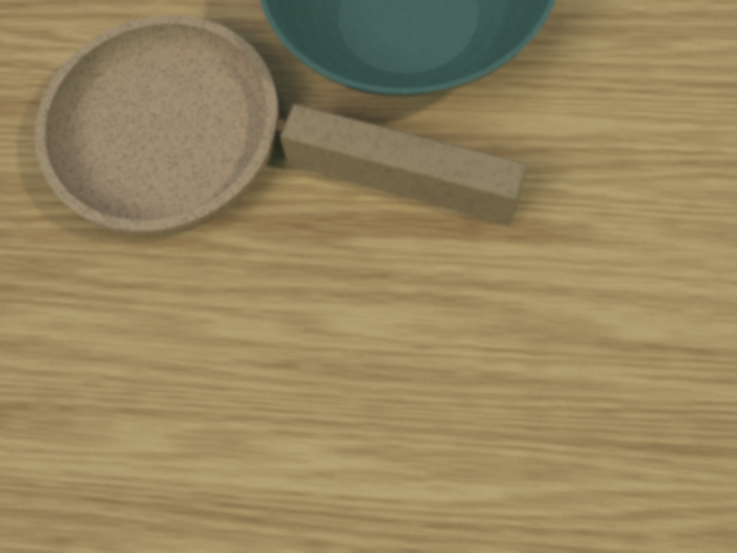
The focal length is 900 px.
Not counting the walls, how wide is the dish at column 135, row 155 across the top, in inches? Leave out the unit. 2.9
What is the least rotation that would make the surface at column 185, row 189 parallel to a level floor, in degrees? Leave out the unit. 0
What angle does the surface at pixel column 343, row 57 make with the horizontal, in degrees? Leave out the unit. 40
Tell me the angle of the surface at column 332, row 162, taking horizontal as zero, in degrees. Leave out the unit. 90
